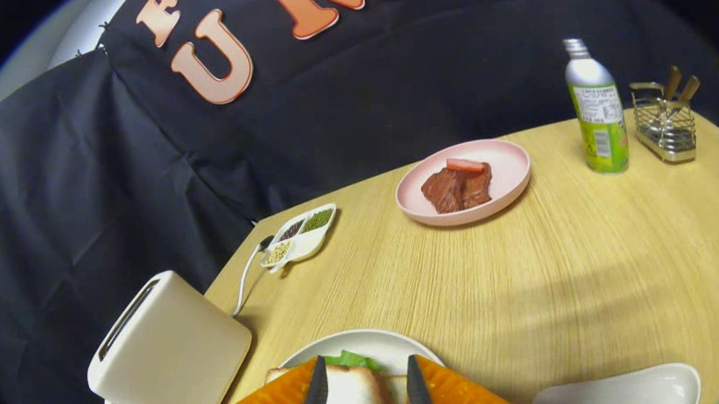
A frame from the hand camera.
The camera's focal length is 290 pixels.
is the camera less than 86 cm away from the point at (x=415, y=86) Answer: Yes.
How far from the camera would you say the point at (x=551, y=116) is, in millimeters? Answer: 478
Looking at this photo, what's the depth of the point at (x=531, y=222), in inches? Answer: 10.8
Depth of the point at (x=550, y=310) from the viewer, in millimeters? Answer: 179
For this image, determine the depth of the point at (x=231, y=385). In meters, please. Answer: 0.271
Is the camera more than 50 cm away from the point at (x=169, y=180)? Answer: Yes.
